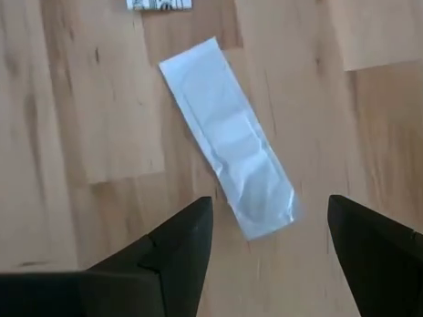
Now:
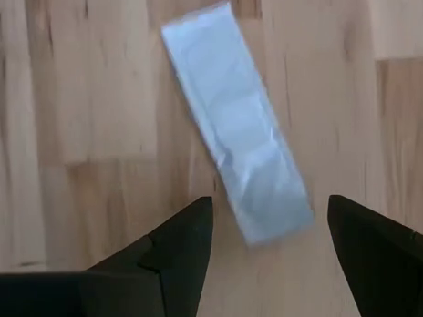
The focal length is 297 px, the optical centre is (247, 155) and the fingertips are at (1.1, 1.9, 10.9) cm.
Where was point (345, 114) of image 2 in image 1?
[323, 121]
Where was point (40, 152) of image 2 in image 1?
[68, 177]
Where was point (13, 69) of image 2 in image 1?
[41, 111]
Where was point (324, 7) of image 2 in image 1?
[295, 32]
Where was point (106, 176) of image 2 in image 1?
[123, 191]
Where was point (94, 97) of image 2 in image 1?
[109, 127]
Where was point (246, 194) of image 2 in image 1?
[243, 197]
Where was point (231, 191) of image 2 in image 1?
[229, 196]
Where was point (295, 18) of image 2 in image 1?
[272, 44]
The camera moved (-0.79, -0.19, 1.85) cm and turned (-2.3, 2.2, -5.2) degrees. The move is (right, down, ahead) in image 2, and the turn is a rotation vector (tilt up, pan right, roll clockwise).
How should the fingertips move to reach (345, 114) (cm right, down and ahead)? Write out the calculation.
Match in image 1: (323, 121)
Lens distortion: small
With the camera's turn undone = (323, 121) rotated by (2.3, -2.2, 5.2) degrees = (315, 116)
Shift in x = 315 - 345 = -30 px
Pixels from centre = 315 - 247 = 68 px
Depth = (focal length × move right - pixels from centre × move ahead) / shift = (297 × (-0.79) - 68 × 1.85) / (-30) = (-234.63 - 125.8) / (-30) = -360.43 / (-30) = 12.0 cm
Right of the camera = (x - centre x) × depth / focal length = (345 - 247) × 12.0 / 297 = 4.0 cm
Down from the camera = (y - centre y) × depth / focal length = (114 - 155) × 12.0 / 297 = -1.7 cm
Offset = (right, down, depth) - fingertips = (4.0, -1.7, 12.0) - (1.1, 1.9, 10.9) = (2.9, -3.6, 1.1) cm
Between the fingers? no
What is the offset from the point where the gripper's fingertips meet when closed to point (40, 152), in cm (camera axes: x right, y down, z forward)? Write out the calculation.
Match in image 1: (68, 177)
Lens distortion: small
With the camera's turn undone = (68, 177) rotated by (2.3, -2.2, 5.2) degrees = (52, 148)
Shift in x = 52 - 40 = 12 px
Pixels from centre = 52 - 247 = -195 px
Depth = (focal length × move right - pixels from centre × move ahead) / shift = (297 × (-0.79) - (-195) × 1.85) / 12 = (-234.63 - (-360.75)) / 12 = 126.12 / 12 = 10.5 cm
Right of the camera = (x - centre x) × depth / focal length = (40 - 247) × 10.5 / 297 = -7.3 cm
Down from the camera = (y - centre y) × depth / focal length = (152 - 155) × 10.5 / 297 = -0.1 cm
Offset = (right, down, depth) - fingertips = (-7.3, -0.1, 10.5) - (1.1, 1.9, 10.9) = (-8.4, -2.0, -0.4) cm
Between the fingers? no
